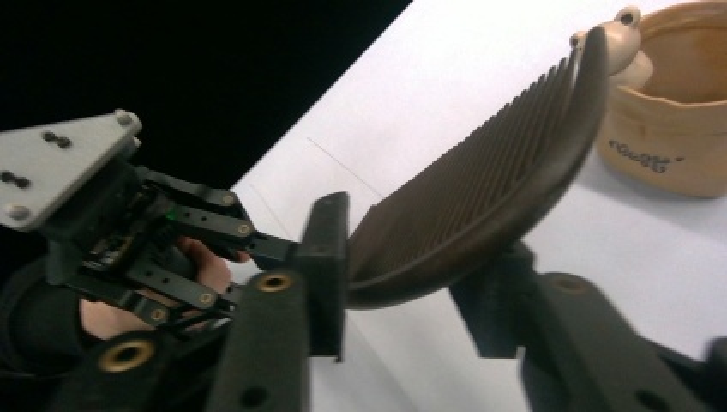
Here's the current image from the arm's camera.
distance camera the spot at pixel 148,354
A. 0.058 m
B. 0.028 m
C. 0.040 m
A

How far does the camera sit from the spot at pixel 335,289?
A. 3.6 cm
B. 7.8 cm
B

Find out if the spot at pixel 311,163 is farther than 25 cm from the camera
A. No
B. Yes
B

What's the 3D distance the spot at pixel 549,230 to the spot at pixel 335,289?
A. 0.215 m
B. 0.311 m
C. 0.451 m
A

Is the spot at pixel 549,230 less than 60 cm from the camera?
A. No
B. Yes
B

